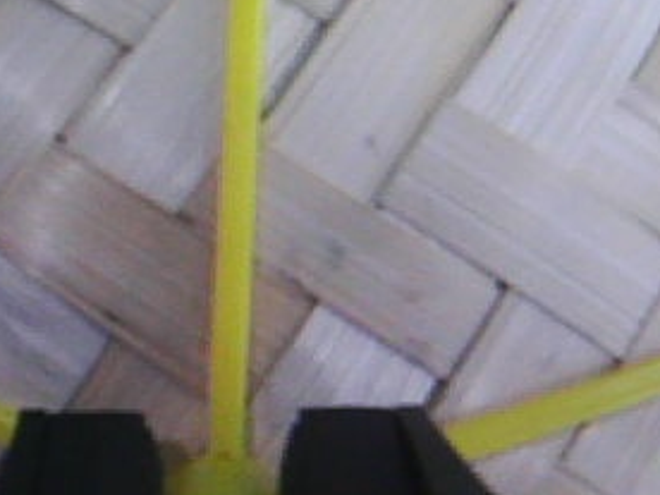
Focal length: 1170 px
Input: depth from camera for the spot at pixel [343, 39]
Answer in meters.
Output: 0.137 meters
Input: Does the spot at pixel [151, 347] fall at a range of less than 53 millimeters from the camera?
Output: no
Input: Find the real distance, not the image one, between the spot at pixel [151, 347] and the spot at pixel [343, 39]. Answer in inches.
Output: 1.6 inches
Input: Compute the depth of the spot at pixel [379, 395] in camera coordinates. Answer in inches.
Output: 5.3 inches
